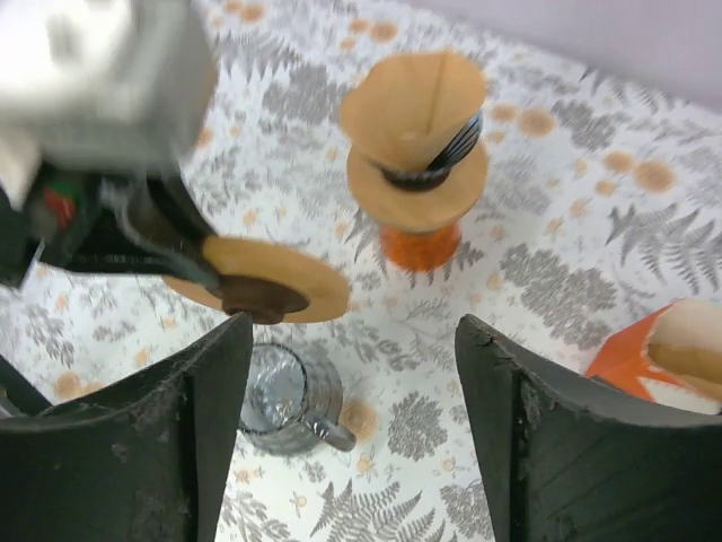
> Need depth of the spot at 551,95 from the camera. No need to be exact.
Measured from the camera, the spot at 551,95 is 557 mm away.
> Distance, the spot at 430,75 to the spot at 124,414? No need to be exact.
The spot at 430,75 and the spot at 124,414 are 327 mm apart.
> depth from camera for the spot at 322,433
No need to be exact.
The spot at 322,433 is at a depth of 358 mm.
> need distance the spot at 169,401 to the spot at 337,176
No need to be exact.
The segment joining the spot at 169,401 and the spot at 337,176 has a length of 489 mm.
